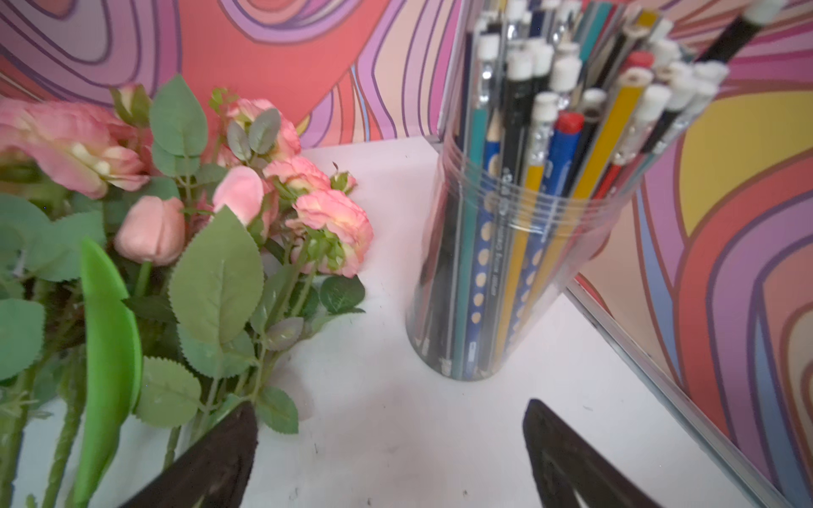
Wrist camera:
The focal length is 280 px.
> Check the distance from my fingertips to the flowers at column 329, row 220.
15.7 cm
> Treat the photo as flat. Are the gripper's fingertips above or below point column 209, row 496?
above
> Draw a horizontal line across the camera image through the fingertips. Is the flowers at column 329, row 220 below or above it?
above
